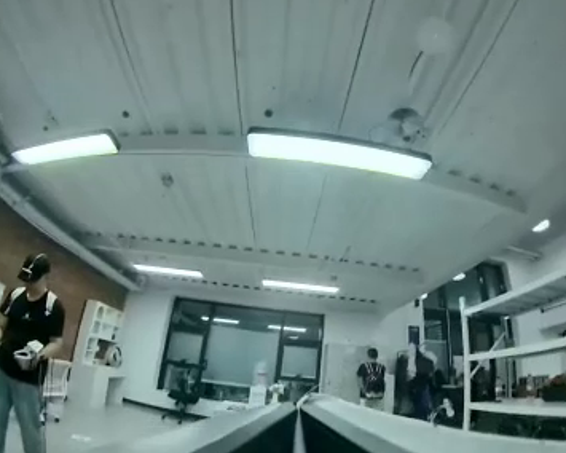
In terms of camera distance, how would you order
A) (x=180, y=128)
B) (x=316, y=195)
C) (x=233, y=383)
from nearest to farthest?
(x=180, y=128)
(x=316, y=195)
(x=233, y=383)

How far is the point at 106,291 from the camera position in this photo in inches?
162.82

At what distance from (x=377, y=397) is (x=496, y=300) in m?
2.789

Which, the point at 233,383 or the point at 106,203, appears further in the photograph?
the point at 233,383

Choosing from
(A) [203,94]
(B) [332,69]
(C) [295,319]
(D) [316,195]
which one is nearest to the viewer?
(B) [332,69]

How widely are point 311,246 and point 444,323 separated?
4.635m

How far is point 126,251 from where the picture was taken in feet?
11.396

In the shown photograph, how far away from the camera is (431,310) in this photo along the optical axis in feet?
17.043

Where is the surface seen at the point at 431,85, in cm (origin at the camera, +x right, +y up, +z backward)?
(89.2, 92.4, -131.8)

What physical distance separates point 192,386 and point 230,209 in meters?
3.542

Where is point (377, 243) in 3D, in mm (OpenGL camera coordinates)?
(1176, -182, -2903)

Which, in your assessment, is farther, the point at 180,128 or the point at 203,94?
the point at 180,128

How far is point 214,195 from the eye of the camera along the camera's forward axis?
8.333 ft

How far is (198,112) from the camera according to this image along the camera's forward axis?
172.5 cm

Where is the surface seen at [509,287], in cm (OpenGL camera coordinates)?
(693.4, -149.2, -551.3)

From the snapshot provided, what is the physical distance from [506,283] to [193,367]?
29.530 feet

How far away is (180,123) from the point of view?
5.932 ft

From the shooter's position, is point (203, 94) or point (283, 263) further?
point (283, 263)

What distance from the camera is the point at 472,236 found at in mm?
2448

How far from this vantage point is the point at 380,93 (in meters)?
1.452

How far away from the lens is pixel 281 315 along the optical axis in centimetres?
477.7

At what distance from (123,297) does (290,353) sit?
12.769ft

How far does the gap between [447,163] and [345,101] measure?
3.211 ft
